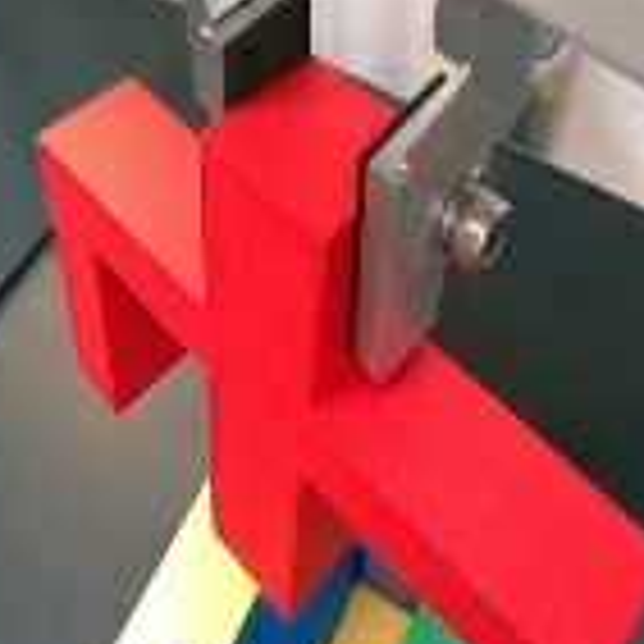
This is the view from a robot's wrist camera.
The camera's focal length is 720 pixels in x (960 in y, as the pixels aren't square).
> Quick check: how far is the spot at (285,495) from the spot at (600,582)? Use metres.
Just about 0.07 m.
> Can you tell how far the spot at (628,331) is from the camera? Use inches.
I'd estimate 16 in.
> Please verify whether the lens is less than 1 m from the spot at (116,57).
yes
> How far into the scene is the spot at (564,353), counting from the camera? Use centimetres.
I'd estimate 42 cm.
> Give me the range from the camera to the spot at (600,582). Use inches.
Around 5 in.
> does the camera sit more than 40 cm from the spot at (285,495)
no
